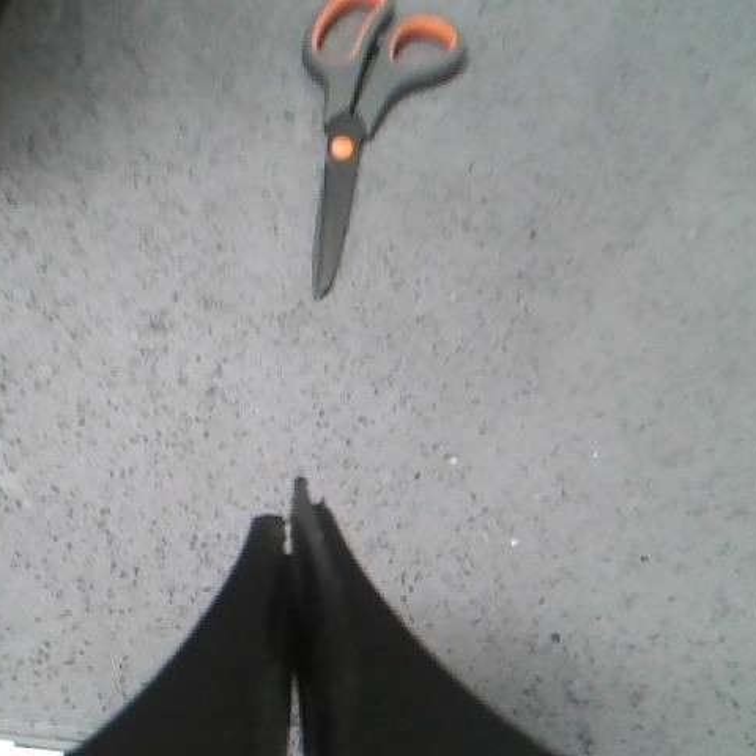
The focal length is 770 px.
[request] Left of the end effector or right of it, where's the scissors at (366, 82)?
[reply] From what I can see, right.
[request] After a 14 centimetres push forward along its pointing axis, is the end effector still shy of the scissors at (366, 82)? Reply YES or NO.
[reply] YES
